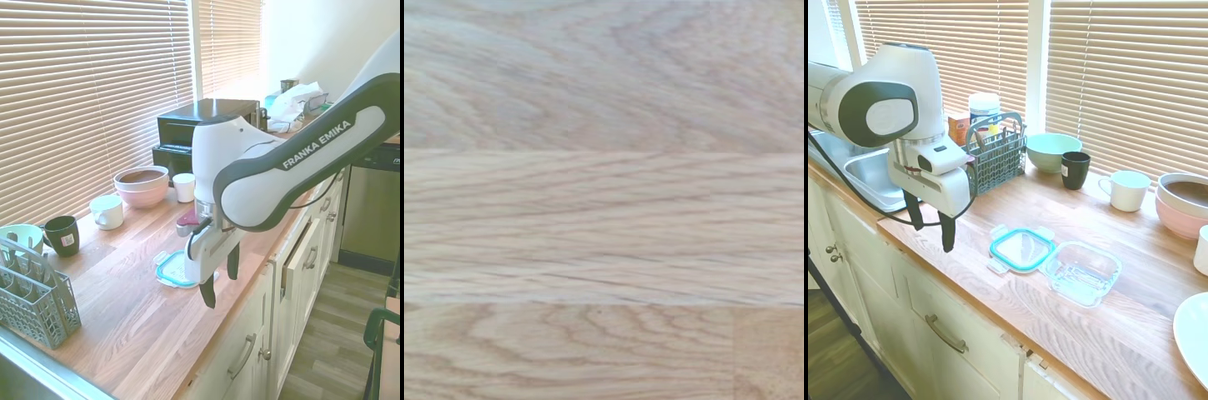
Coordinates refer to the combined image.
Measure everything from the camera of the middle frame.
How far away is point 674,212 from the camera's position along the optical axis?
0.22 metres

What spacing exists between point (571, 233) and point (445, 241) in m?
0.04

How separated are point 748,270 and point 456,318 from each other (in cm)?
9.6

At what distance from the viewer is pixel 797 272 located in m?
0.21

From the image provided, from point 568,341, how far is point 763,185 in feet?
0.27

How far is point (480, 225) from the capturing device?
0.22 meters

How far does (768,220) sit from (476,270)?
0.316ft

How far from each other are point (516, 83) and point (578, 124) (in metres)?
0.03

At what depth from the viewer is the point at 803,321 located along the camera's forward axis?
8.26 inches

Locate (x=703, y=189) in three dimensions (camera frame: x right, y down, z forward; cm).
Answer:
(3.3, -0.4, 21.6)

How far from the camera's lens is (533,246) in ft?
0.72

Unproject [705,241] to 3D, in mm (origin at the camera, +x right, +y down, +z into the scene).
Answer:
(33, 14, 214)

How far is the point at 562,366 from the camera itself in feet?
0.70

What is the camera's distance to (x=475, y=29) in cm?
22.6

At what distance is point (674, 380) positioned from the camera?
212 millimetres

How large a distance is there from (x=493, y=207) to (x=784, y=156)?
0.318 feet

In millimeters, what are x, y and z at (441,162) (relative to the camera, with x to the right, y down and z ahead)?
(-53, -12, 223)

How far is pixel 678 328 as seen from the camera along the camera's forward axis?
0.698ft
